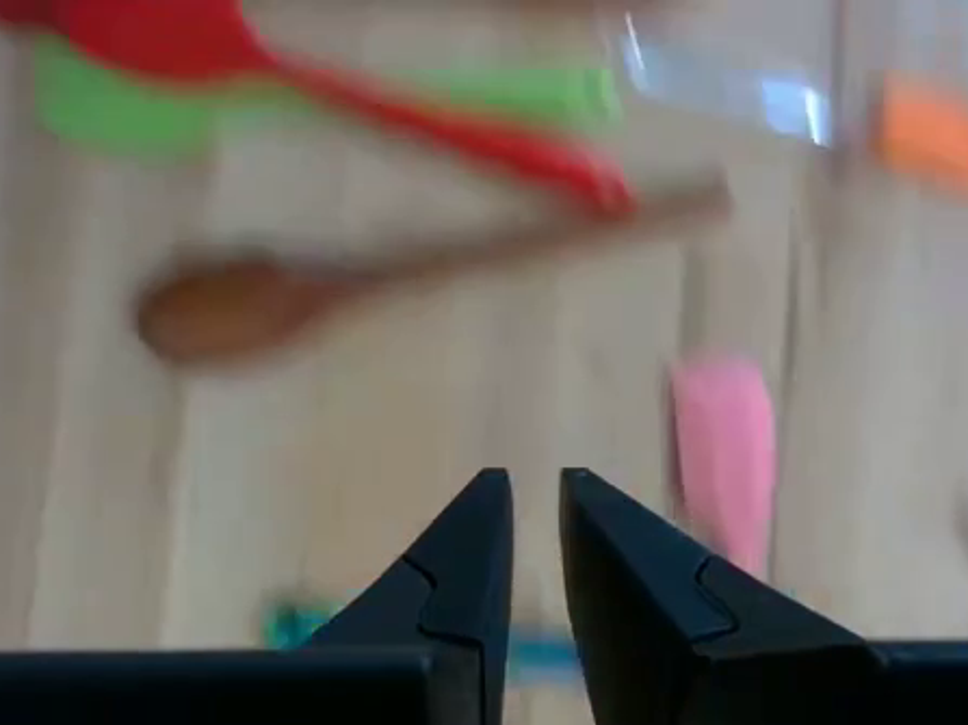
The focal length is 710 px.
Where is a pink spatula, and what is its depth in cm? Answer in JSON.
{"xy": [724, 466], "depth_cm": 26.7}
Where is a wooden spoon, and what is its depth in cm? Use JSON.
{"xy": [247, 308], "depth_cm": 24.4}
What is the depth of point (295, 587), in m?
0.252
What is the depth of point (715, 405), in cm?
26.9
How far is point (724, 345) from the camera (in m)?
0.273
